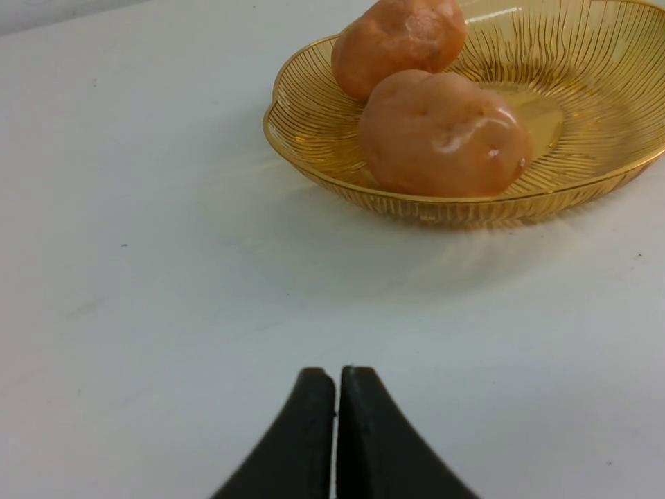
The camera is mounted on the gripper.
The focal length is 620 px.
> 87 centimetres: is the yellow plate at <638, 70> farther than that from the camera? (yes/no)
no
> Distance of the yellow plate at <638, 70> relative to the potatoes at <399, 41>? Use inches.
5.3 inches
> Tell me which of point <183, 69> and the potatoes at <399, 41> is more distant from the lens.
point <183, 69>
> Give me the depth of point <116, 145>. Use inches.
18.1 inches
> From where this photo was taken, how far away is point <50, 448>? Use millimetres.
267 millimetres
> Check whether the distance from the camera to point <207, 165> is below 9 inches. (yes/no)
no
